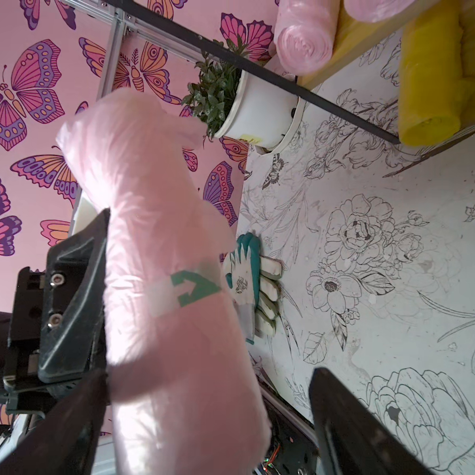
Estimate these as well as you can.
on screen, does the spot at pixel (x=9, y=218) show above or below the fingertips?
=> above
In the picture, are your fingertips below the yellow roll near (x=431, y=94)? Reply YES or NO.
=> YES
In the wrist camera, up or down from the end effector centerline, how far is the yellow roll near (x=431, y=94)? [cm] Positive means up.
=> 8.4
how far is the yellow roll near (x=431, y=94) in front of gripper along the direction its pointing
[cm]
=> 22.5
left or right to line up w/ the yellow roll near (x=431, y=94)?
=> right
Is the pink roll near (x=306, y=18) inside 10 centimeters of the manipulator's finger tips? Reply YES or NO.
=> NO
